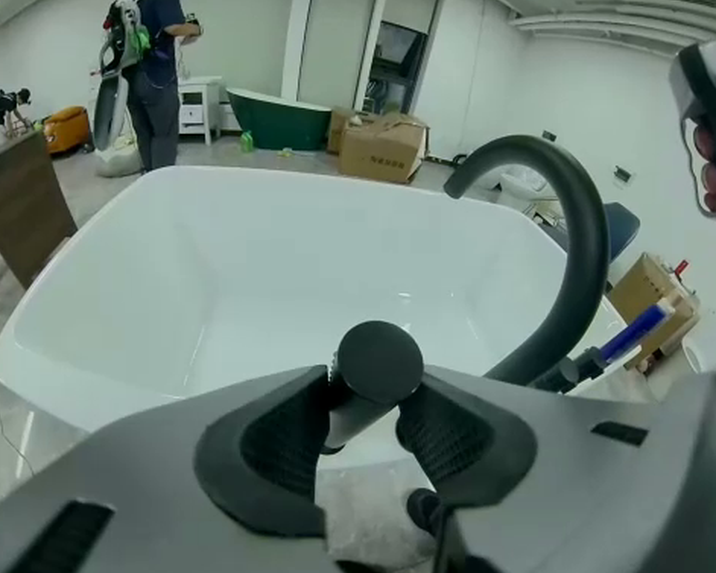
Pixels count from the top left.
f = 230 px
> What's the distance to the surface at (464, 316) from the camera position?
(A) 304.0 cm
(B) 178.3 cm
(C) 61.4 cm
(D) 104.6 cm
(D) 104.6 cm
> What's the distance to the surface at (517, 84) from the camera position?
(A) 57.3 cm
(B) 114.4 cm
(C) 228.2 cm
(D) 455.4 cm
(C) 228.2 cm
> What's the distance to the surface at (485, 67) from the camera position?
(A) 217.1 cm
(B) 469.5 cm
(A) 217.1 cm
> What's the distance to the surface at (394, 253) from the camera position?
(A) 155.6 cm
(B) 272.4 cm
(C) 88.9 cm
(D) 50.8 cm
(C) 88.9 cm
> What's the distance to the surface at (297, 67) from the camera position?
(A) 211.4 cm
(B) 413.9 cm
(A) 211.4 cm
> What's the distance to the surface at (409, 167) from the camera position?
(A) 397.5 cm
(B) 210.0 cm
(B) 210.0 cm
